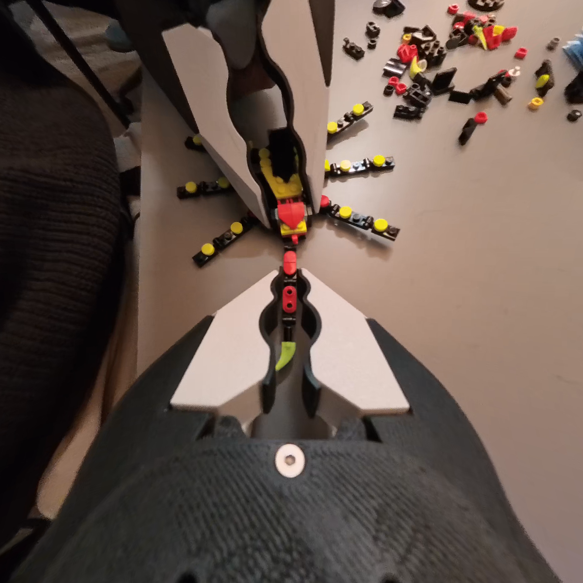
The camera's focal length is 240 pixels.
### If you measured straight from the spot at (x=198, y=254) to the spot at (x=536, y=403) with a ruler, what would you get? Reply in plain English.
approx 8.5 inches

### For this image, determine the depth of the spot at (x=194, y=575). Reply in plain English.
Roughly 1.5 inches.

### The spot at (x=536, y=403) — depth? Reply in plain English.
5.3 inches, roughly.

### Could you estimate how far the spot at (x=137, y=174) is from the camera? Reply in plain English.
8.8 inches from the camera.

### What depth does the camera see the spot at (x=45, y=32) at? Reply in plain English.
Close to 52.4 inches.

